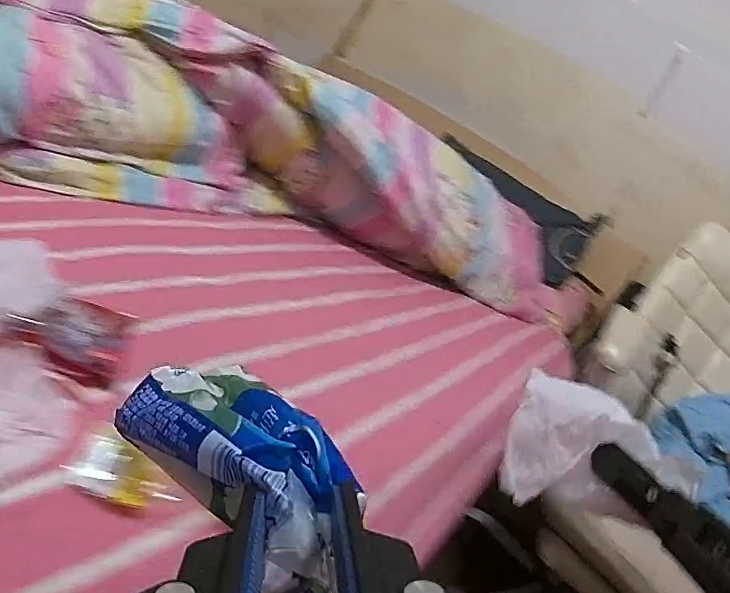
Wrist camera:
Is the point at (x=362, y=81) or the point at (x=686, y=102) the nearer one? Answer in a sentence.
Between the point at (x=362, y=81) and the point at (x=686, y=102), the one closer to the camera is the point at (x=686, y=102).
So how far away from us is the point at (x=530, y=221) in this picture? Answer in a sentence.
The point at (x=530, y=221) sits 1.52 metres from the camera.
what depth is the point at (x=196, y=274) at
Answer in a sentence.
The distance from the camera to the point at (x=196, y=274) is 0.59 metres.
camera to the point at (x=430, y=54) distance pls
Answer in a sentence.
The point at (x=430, y=54) has a depth from the camera of 1.93 metres.
